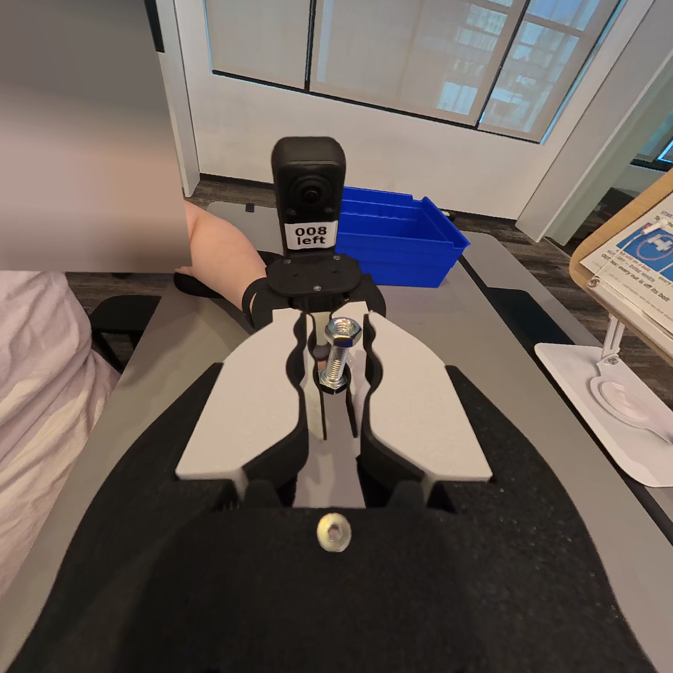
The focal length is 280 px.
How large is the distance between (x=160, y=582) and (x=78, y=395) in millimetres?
365

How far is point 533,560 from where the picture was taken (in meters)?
0.049

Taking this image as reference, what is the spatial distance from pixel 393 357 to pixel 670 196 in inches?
19.09

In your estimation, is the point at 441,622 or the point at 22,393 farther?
the point at 22,393

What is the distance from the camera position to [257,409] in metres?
0.076

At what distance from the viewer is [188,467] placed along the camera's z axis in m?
0.062

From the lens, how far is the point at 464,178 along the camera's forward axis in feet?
9.243

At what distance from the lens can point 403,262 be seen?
1.624 ft

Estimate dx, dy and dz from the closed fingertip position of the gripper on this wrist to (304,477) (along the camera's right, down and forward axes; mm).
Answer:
(-30, 148, 134)

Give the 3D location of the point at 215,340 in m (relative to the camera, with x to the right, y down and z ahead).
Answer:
(-0.162, 0.005, 0.378)

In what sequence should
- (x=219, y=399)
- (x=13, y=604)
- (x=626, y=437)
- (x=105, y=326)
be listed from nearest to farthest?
(x=219, y=399) → (x=13, y=604) → (x=626, y=437) → (x=105, y=326)

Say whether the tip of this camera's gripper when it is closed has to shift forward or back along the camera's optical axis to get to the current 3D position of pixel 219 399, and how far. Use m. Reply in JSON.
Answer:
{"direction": "back", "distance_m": 0.064}

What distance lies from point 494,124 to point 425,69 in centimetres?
82.3

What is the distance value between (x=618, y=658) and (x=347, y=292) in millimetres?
192

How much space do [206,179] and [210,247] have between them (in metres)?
2.726

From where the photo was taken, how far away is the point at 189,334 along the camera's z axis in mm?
378

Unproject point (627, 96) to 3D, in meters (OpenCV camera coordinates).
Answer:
(2.288, -1.883, 2.219)

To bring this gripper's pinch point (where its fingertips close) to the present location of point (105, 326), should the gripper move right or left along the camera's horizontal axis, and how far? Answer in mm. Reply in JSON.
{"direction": "left", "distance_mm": 403}

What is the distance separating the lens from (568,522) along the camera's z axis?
54mm

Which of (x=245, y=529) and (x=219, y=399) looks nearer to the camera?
(x=245, y=529)

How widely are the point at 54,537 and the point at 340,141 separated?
292.7 cm

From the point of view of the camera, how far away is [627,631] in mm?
42

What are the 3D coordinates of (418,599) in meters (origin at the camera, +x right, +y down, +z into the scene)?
(0.012, 0.039, 0.042)

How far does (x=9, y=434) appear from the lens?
9.69 inches

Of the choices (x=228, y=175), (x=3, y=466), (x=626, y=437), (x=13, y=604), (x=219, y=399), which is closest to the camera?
(x=219, y=399)

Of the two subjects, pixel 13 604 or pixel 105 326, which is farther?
pixel 105 326

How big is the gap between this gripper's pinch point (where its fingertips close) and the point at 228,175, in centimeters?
295.9
